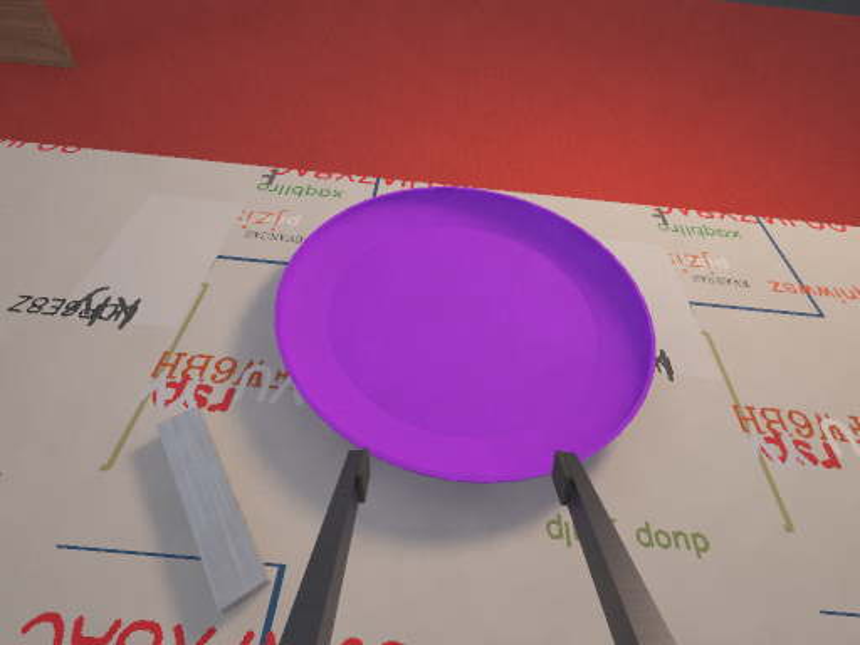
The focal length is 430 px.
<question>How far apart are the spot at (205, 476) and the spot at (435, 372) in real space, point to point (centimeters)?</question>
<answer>15 cm</answer>
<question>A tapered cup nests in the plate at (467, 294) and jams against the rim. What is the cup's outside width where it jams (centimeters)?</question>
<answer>26 cm</answer>
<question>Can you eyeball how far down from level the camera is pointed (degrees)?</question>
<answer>51°</answer>
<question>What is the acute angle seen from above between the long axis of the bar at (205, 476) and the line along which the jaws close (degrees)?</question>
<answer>55°</answer>
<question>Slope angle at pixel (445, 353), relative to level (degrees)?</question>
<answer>0°</answer>
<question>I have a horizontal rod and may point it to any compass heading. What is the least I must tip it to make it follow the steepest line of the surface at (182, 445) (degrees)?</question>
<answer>0°</answer>
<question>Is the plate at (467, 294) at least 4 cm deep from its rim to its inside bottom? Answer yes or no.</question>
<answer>no</answer>
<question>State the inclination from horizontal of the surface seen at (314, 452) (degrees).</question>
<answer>0°</answer>
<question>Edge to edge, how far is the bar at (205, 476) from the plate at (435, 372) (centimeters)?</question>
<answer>5 cm</answer>
